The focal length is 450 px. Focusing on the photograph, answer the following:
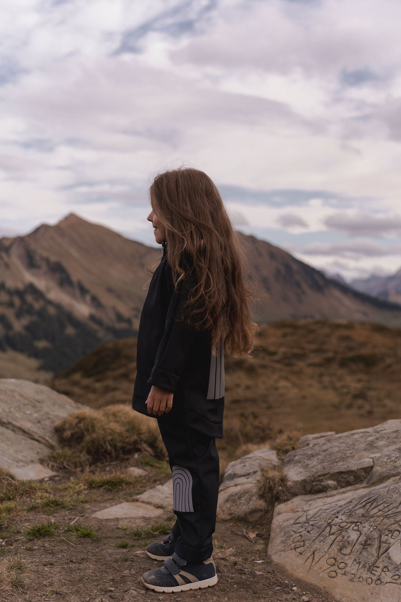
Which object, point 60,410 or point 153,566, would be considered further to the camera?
point 60,410

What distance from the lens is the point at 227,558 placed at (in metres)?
4.03

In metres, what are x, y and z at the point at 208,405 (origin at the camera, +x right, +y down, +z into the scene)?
(0.07, 0.83, 3.54)

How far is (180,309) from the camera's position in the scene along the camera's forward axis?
3.32 m

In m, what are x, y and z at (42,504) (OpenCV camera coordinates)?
(-1.78, 2.28, 5.01)

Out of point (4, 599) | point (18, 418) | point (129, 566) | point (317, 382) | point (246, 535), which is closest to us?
point (4, 599)

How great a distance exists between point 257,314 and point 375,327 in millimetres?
29601

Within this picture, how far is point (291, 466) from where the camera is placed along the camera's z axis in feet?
17.6

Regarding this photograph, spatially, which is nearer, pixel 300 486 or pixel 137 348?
pixel 137 348

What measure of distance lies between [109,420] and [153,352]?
426cm

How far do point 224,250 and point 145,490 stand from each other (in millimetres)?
3785

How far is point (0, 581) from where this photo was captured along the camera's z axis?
10.3 feet

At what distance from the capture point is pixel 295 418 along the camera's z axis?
17359mm

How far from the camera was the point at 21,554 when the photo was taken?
3793mm

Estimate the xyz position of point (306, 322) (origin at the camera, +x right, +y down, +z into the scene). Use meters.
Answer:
(7.72, 1.59, 32.59)

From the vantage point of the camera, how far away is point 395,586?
3.08 metres

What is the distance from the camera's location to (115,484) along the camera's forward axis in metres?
5.92

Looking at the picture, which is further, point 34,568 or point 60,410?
point 60,410

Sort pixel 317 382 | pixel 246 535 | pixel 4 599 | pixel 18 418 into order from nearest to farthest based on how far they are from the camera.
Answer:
pixel 4 599 < pixel 246 535 < pixel 18 418 < pixel 317 382

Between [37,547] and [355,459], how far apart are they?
3.29m

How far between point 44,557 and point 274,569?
1946 mm

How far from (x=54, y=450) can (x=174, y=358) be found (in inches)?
179

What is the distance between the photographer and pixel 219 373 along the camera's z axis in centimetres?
365
